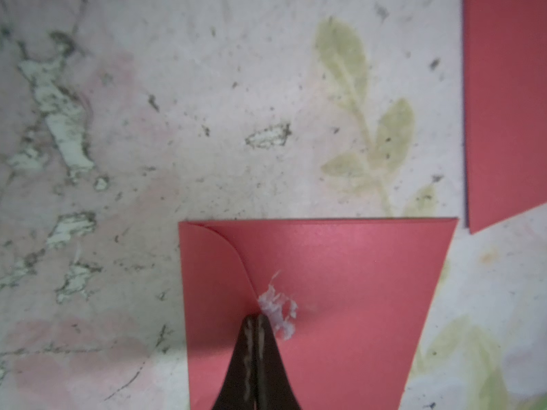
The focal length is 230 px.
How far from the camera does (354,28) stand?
0.226 feet

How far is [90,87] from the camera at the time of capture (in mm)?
60

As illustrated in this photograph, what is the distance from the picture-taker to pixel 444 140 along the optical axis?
0.087 meters

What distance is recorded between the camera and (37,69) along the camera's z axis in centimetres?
5.6

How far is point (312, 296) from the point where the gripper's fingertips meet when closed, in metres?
0.027

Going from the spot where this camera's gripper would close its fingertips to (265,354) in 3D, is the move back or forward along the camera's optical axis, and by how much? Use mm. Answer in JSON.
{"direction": "back", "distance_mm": 22}

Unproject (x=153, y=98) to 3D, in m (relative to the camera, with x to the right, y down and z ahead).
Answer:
(-0.035, -0.029, 0.064)

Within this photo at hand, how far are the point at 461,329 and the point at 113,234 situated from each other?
16.3 cm

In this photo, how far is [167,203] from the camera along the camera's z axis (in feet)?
0.245

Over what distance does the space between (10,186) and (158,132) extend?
0.157ft

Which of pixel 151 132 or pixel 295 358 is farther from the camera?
pixel 295 358

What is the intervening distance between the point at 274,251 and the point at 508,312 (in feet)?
0.418

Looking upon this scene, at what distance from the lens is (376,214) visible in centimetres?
9.2

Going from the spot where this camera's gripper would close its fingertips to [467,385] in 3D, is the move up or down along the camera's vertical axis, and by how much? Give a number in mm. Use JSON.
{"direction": "down", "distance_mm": 47}

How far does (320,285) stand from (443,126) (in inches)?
2.77

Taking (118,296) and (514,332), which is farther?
(514,332)

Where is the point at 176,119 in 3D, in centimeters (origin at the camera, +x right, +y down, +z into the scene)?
(-3.0, -2.4, 6.7)

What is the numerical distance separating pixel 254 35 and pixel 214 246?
6.4 cm

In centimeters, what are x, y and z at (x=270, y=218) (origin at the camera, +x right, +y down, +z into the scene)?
(-0.2, 0.4, 8.4)

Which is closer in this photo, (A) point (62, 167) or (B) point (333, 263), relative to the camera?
(A) point (62, 167)

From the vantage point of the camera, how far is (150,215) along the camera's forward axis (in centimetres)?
7.5

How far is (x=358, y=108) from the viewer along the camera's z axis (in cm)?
7.7

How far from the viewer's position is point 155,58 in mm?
61

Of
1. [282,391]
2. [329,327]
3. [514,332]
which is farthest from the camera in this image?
[514,332]

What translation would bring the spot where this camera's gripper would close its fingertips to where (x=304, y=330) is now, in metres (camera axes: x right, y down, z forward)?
(0.021, 0.003, 0.007)

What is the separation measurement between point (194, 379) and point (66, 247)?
0.245 ft

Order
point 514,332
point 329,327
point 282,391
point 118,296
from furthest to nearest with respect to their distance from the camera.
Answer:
1. point 514,332
2. point 329,327
3. point 118,296
4. point 282,391
